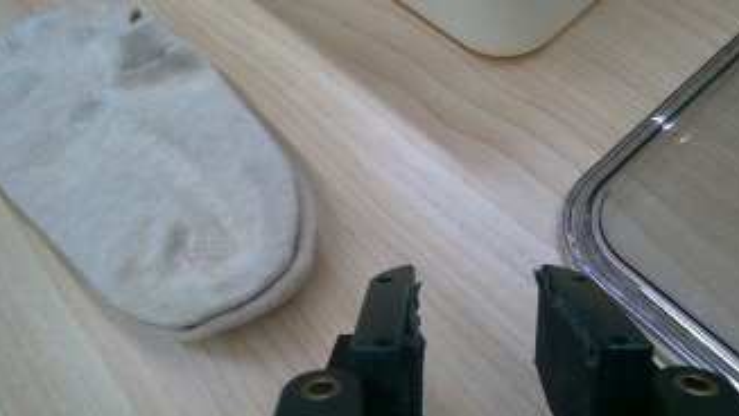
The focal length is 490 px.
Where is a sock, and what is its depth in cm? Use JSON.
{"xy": [127, 152], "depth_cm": 19.0}
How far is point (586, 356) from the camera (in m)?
0.07
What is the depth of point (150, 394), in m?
0.15
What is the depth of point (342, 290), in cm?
16.6
